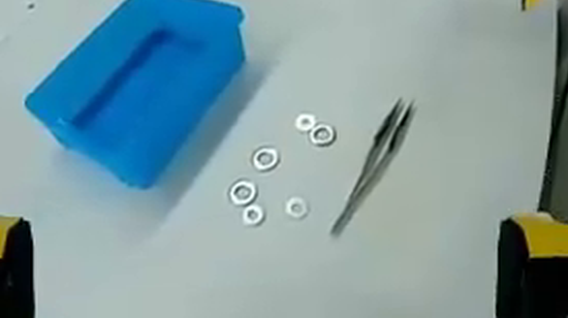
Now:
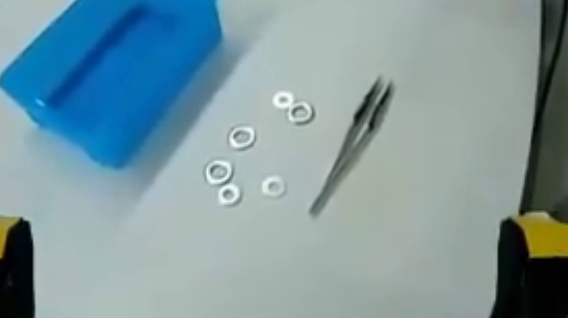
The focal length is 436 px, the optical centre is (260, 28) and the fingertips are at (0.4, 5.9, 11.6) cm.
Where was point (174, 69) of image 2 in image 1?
[198, 91]
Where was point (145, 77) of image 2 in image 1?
[171, 101]
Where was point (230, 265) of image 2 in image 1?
[253, 282]
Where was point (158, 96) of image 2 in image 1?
[183, 118]
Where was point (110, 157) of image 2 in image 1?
[136, 178]
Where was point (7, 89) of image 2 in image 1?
[33, 110]
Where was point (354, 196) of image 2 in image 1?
[375, 216]
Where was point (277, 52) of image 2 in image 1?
[299, 75]
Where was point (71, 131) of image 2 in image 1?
[97, 151]
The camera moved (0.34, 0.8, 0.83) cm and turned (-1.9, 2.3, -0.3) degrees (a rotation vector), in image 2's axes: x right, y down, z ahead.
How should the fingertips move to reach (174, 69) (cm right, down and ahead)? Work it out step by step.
Same point in image 1: (198, 91)
Lens distortion: small
With the camera's turn undone = (198, 91) rotated by (1.9, -2.3, 0.3) degrees = (180, 76)
Shift in y = 76 - 69 = 7 px, too small to triangulate
Depth by eye ≈ 32.9 cm
Right of the camera = (x - centre x) × depth / focal length = (174 - 260) × 32.9 / 436 = -6.5 cm
Down from the camera = (y - centre y) × depth / focal length = (69 - 28) × 32.9 / 436 = 3.1 cm
From the fingertips = (right, down, depth) - fingertips = (-6.5, 3.1, 32.9) - (0.4, 5.9, 11.6) = (-6.9, -2.8, 21.3) cm
Would closing now pinch that exact spot? no
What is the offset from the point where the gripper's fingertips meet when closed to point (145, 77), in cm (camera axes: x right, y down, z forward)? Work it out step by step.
Same point in image 1: (171, 101)
Lens distortion: small
With the camera's turn undone = (171, 101) rotated by (1.9, -2.3, 0.3) degrees = (153, 86)
Shift in y = 86 - 77 = 9 px, too small to triangulate
Depth by eye ≈ 29.9 cm
Right of the camera ≈ -8.1 cm
Down from the camera ≈ 3.5 cm
From the fingertips = (right, down, depth) - fingertips = (-8.1, 3.5, 29.9) - (0.4, 5.9, 11.6) = (-8.5, -2.4, 18.3) cm
Would closing now pinch that exact spot? no
